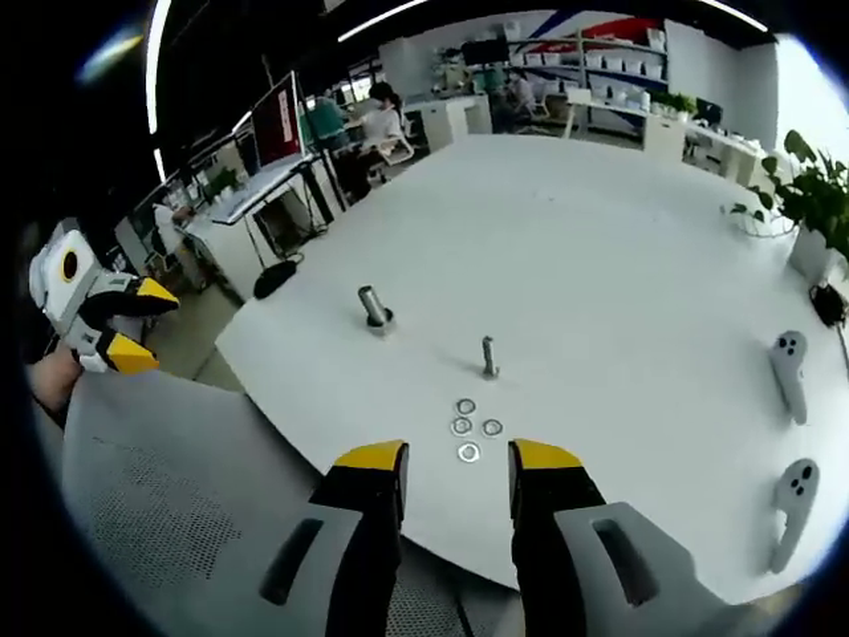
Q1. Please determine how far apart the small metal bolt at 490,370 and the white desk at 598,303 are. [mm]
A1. Looks like 162 millimeters.

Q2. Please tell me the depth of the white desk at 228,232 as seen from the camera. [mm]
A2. Close to 1436 millimeters.

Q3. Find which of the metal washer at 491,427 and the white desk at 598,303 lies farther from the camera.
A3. The white desk, I'd say.

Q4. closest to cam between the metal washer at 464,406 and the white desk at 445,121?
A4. Should be the metal washer.

